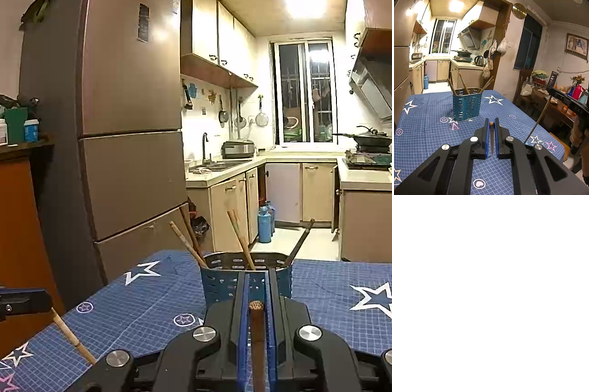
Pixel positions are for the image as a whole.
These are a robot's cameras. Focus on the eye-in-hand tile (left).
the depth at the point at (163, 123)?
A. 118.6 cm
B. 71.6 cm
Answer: A
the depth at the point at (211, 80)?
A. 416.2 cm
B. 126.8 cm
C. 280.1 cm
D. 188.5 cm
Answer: C
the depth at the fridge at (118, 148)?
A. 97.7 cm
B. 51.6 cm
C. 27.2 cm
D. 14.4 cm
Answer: A
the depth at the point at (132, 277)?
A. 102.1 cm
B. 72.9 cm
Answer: B
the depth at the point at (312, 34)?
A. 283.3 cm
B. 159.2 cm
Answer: A
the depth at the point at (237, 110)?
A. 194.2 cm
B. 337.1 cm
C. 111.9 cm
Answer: B
